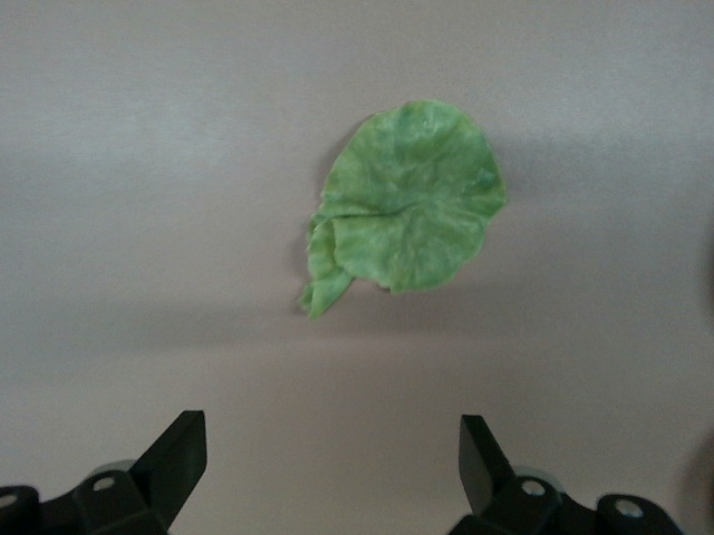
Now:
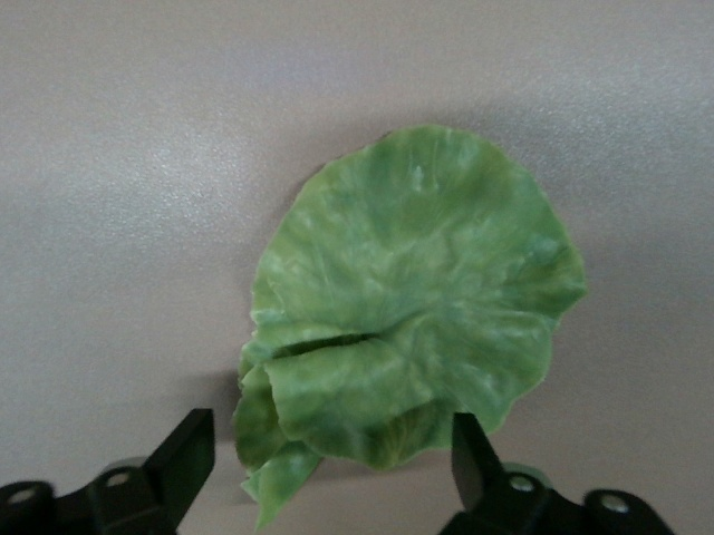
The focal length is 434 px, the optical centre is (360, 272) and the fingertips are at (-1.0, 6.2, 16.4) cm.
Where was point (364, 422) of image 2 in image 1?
[380, 257]
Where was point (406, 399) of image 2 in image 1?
[403, 252]
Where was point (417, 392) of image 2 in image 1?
[409, 250]
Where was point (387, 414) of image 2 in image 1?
[393, 256]
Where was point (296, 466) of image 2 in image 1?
[337, 283]
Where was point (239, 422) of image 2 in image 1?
[309, 253]
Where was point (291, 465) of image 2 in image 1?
[334, 282]
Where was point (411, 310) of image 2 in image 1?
[410, 202]
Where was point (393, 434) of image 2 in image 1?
[394, 268]
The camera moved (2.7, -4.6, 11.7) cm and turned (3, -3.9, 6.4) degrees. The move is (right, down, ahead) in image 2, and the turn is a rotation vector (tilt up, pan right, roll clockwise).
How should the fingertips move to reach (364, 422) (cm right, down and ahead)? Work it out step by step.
Match in image 1: (380, 257)
Lens distortion: small
Corrected for the turn = (380, 257) rotated by (-3, 3.9, -6.4) degrees = (409, 276)
Disparity in y = 276 - 422 = -146 px
Pixels from centre = 276 - 272 = 4 px
Depth = (focal length * move down - pixels from centre * move ahead) / disparity = (434 * (-4.6) - 4 * 11.7) / (-146) = (-1996.4 - 46.8) / (-146) = -2043.2 / (-146) = 14.0 cm
Right of the camera = (x - centre x) * depth / focal length = (364 - 360) * 14.0 / 434 = 0.1 cm
Down from the camera = (y - centre y) * depth / focal length = (422 - 272) * 14.0 / 434 = 4.8 cm
From the fingertips = (right, down, depth) - fingertips = (0.1, 4.8, 14.0) - (-1.0, 6.2, 16.4) = (1.1, -1.4, -2.4) cm
Would the fingertips close on that exact spot? maybe
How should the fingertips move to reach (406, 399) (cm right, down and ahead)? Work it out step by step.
Match in image 1: (403, 252)
Lens distortion: small
Corrected for the turn = (403, 252) rotated by (-3, 3.9, -6.4) degrees = (432, 268)
Disparity in y = 268 - 399 = -131 px
Pixels from centre = 268 - 272 = -4 px
Depth = (focal length * move down - pixels from centre * move ahead) / disparity = (434 * (-4.6) - (-4) * 11.7) / (-131) = (-1996.4 - (-46.8)) / (-131) = -1949.6 / (-131) = 14.9 cm
Right of the camera = (x - centre x) * depth / focal length = (406 - 360) * 14.9 / 434 = 1.6 cm
Down from the camera = (y - centre y) * depth / focal length = (399 - 272) * 14.9 / 434 = 4.4 cm
From the fingertips = (right, down, depth) - fingertips = (1.6, 4.4, 14.9) - (-1.0, 6.2, 16.4) = (2.6, -1.8, -1.5) cm
Would the fingertips close on that exact spot? no
